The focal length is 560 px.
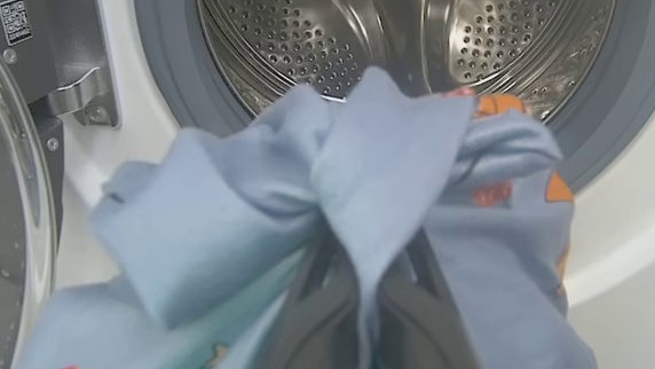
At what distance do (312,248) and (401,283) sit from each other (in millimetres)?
17

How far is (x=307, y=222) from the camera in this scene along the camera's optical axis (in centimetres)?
9.8

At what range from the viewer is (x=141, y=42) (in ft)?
1.137

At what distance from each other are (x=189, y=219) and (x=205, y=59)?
0.303 m

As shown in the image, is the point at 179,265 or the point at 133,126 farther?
the point at 133,126

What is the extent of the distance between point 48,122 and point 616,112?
34.6cm

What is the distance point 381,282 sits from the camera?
0.292 feet

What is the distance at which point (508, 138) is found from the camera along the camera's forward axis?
0.348ft

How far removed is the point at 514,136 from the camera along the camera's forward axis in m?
0.106

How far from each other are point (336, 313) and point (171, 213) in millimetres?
35

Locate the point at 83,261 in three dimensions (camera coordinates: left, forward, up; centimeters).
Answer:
(17.0, 41.9, -5.3)

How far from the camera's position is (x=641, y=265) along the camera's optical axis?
40.3 cm

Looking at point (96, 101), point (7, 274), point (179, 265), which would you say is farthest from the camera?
point (96, 101)

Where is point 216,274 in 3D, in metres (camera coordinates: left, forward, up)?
(0.018, 0.096, -0.014)

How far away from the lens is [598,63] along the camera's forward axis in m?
0.379

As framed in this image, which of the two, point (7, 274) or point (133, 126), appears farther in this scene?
point (133, 126)

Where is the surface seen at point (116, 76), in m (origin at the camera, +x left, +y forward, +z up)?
(0.132, 0.359, 0.068)

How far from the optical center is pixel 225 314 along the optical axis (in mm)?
98

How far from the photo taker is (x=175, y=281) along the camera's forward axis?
0.314 feet

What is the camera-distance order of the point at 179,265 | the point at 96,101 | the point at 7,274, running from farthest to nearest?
the point at 96,101 → the point at 7,274 → the point at 179,265

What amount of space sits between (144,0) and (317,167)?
274 millimetres
